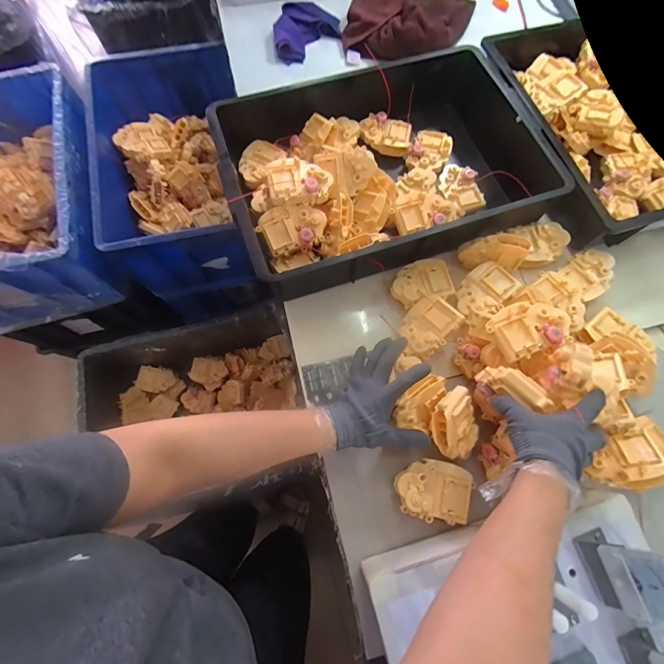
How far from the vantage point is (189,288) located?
900 mm

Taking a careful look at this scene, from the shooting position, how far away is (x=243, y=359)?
39.50 inches

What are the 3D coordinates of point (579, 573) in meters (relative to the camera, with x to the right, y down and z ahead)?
(0.275, 0.269, 0.376)

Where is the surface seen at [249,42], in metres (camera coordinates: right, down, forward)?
(-0.187, -0.657, 0.765)

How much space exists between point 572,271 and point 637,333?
12.8 centimetres

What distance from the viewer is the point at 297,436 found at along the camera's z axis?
0.375 meters

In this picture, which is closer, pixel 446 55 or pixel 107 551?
pixel 107 551

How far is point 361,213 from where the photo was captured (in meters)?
0.543

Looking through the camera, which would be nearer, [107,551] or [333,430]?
[107,551]

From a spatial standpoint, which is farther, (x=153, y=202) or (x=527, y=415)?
(x=153, y=202)

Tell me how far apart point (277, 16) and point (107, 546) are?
993 millimetres

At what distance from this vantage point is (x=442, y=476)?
1.432 feet

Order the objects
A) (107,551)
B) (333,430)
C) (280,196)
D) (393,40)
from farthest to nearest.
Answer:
(393,40) > (280,196) > (333,430) > (107,551)

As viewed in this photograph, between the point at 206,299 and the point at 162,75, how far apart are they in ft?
1.866

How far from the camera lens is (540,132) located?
1.773 feet

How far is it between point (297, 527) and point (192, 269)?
2.800 feet

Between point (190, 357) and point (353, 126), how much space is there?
0.757 meters

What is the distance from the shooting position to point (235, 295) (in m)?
1.005

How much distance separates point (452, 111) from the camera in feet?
2.287

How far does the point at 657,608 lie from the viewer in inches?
12.51

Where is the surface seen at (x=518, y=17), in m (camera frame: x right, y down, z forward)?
(0.451, -0.759, 0.816)

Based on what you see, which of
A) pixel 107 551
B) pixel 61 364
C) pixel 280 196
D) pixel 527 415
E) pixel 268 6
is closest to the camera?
pixel 107 551

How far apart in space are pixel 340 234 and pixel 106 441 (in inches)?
15.58
